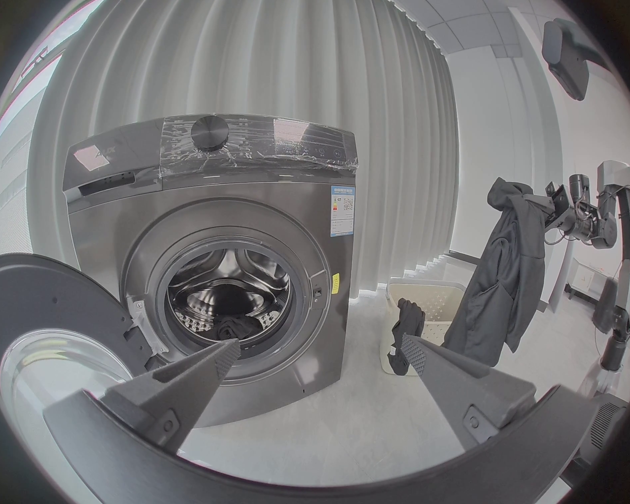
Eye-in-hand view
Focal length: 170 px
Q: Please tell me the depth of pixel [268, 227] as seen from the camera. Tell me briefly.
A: The distance between the lens and pixel [268, 227] is 31.3 cm.
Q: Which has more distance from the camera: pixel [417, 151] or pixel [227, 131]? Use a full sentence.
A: Between pixel [227, 131] and pixel [417, 151], the object deeper in the scene is pixel [417, 151].
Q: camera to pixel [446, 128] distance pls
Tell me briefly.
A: Pixel [446, 128] is at a depth of 126.9 cm.
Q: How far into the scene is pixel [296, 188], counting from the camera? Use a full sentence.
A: The distance between the camera and pixel [296, 188] comes out to 30.5 cm.
